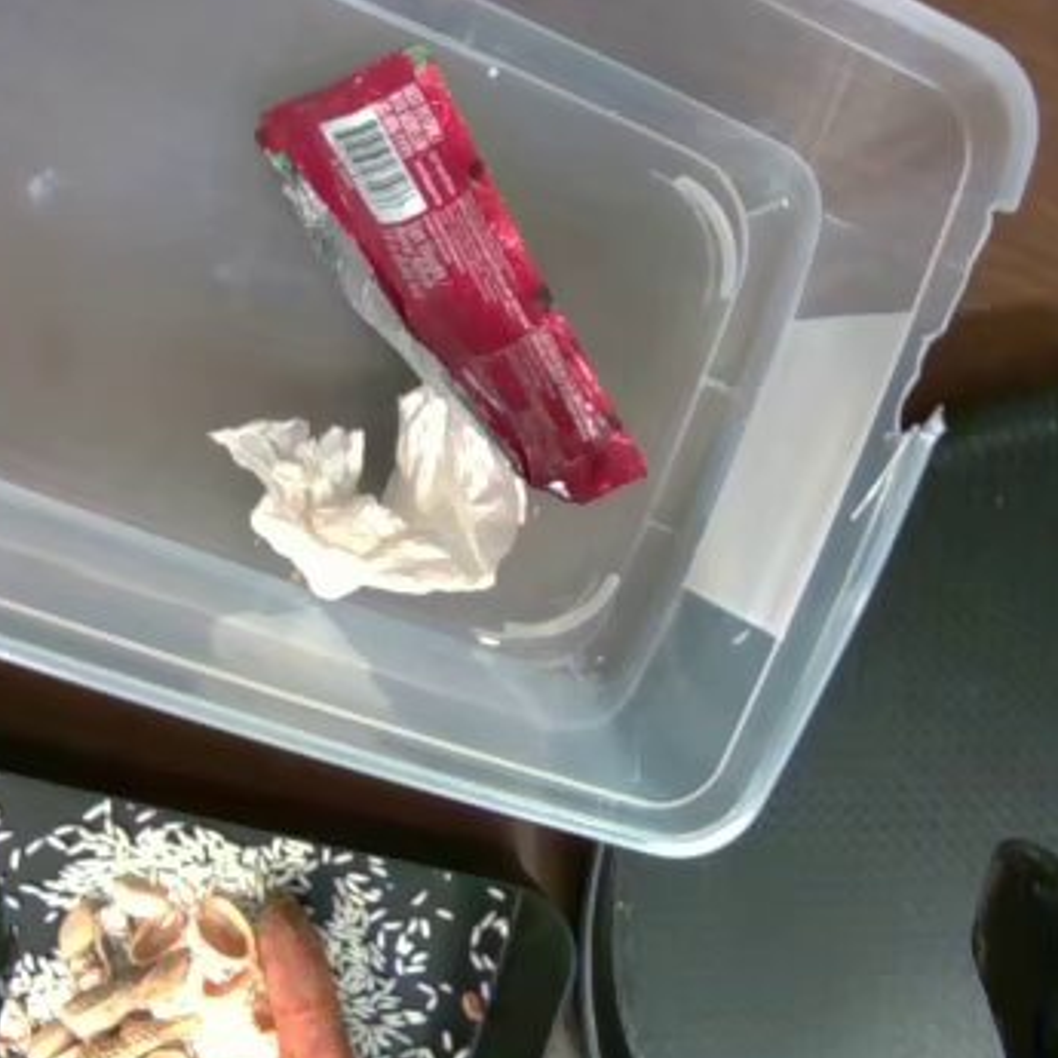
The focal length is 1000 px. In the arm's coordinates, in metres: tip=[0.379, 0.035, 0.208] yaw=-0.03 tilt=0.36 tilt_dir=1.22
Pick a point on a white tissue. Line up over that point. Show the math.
White tissue: at (415, 544)
Spot straight below the gripper: (420, 593)
Error right in the image ~ -0.001 m
Error up in the image ~ 0.014 m
Image right, in the arm's axes = (cos(yaw), sin(yaw)) = (cos(-0.03), sin(-0.03)) = (1.000, -0.030)
Image up, in the arm's axes = (-sin(yaw), cos(yaw)) = (0.030, 1.000)
Move = error right * image right + error up * image up = -0.001 * (1.000, -0.030) + 0.014 * (0.030, 1.000) = (-0.001, 0.014) m
Goal = tip + move = (0.379, 0.035) + (-0.001, 0.014) = (0.378, 0.049) m
Length of the move = sqrt((-0.001)**2 + 0.014**2) = 0.014 m
Lined up before moving (within 0.02 m)? 0.014 < 0.02, so yes
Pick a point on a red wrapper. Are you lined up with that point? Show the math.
Red wrapper: at (372, 151)
Spot straight below the gripper: (420, 593)
Error right in the image ~ -0.013 m
Error up in the image ~ 0.120 m
Image right, in the arm's axes = (cos(yaw), sin(yaw)) = (cos(-0.03), sin(-0.03)) = (1.000, -0.030)
Image up, in the arm's axes = (-sin(yaw), cos(yaw)) = (0.030, 1.000)
Move = error right * image right + error up * image up = -0.013 * (1.000, -0.030) + 0.120 * (0.030, 1.000) = (-0.009, 0.120) m
Goal = tip + move = (0.379, 0.035) + (-0.009, 0.120) = (0.370, 0.155) m
Length of the move = sqrt((-0.009)**2 + 0.120**2) = 0.120 m
Lined up (within 0.02 m)? 0.120 >= 0.02, so no
